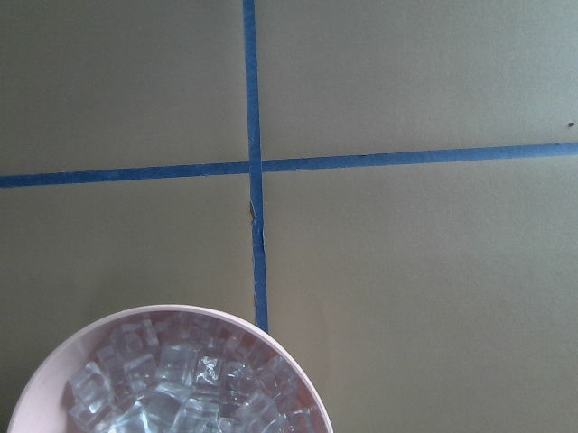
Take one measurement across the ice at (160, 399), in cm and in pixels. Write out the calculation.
Physical span ≈ 2.3 cm
Endpoints: (150, 393), (179, 410)
Span in pixels = √((179 - 150)² + (410 - 393)²) = 34 px
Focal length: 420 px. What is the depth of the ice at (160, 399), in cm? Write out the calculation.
Depth = focal length · physical span / span in pixels = 420 · 2.3 / 34 = 28.4 cm
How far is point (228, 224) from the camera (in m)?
0.35
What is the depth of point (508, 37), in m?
0.35
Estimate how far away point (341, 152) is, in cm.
34.9
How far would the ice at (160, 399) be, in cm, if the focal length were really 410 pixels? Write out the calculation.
Depth = focal length · physical span / span in pixels = 410 · 2.3 / 34 = 27.7 cm
